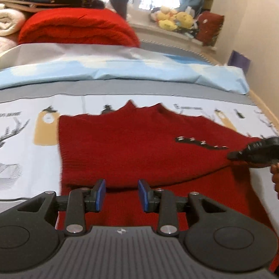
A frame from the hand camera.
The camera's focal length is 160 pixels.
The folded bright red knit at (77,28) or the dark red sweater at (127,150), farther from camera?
The folded bright red knit is farther.
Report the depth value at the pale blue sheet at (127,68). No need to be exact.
It's about 62 centimetres away.
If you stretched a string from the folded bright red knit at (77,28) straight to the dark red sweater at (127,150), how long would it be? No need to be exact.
Estimated: 56 centimetres.
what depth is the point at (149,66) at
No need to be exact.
Close to 69 centimetres.
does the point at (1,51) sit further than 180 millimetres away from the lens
yes
